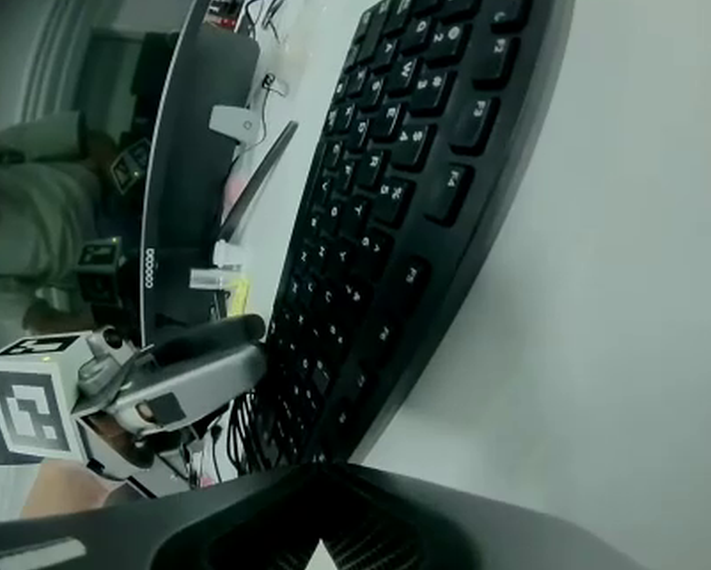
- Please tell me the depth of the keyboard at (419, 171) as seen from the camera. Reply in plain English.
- The keyboard at (419, 171) is at a depth of 82 millimeters.
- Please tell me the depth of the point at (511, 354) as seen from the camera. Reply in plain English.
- The point at (511, 354) is at a depth of 80 millimeters.
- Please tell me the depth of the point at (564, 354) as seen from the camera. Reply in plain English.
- The point at (564, 354) is at a depth of 68 millimeters.
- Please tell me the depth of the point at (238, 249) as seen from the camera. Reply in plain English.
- The point at (238, 249) is at a depth of 313 millimeters.
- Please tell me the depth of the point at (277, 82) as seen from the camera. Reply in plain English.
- The point at (277, 82) is at a depth of 270 millimeters.
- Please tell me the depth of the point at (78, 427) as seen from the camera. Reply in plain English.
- The point at (78, 427) is at a depth of 96 millimeters.
